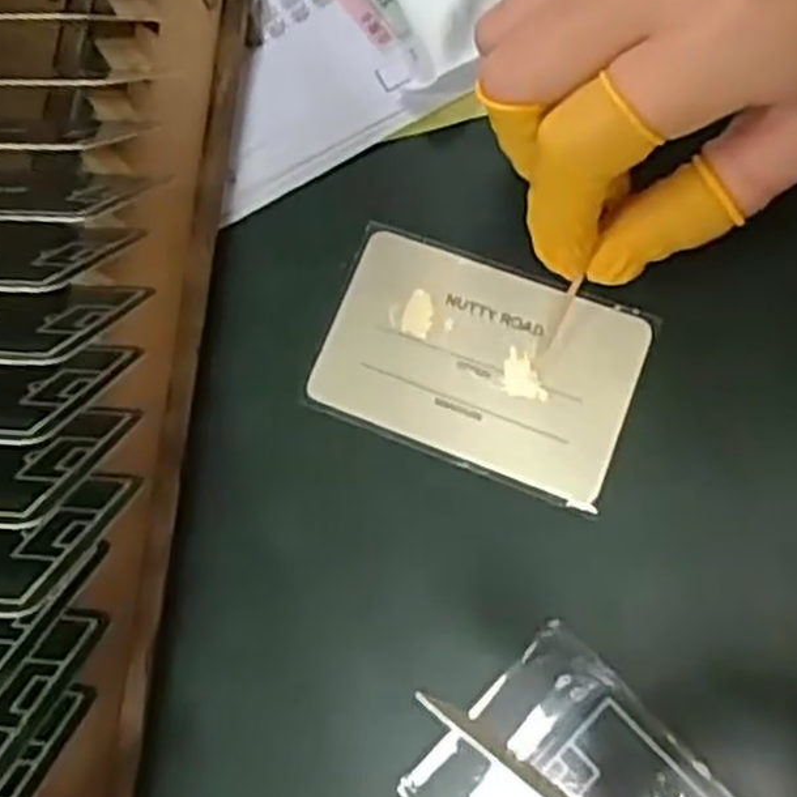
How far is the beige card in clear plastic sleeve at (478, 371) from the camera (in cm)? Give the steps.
Edge pixels: (334, 317), (627, 417)
Actual size ≈ 8.7 cm
Apparent size = sqrt((627 - 334)^2 + (417 - 317)^2) = 310 px
Focal length ≈ 980 px
Depth = focal length * actual size / apparent size = 980 * 8.7 / 310 = 27.5 cm
